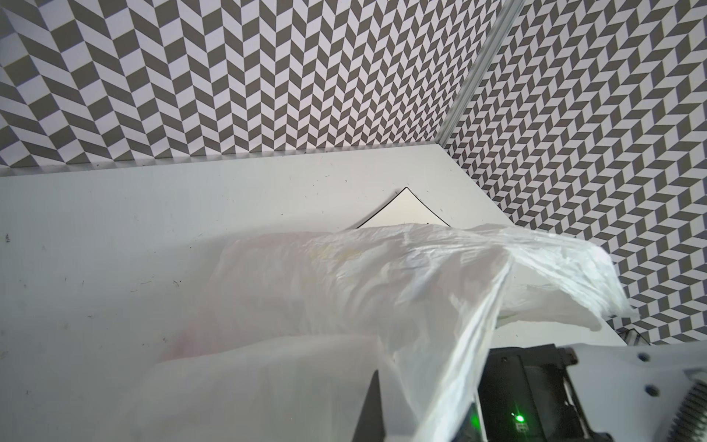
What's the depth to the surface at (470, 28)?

0.609 m

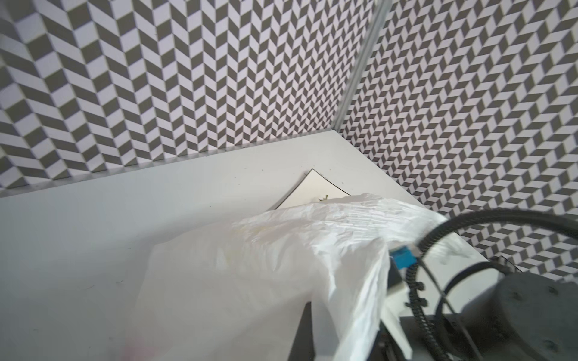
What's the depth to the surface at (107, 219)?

0.337 m

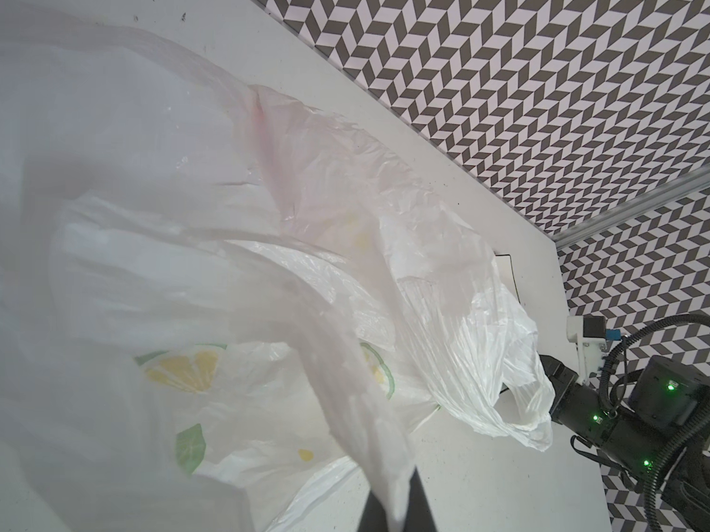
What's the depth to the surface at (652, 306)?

0.652 m

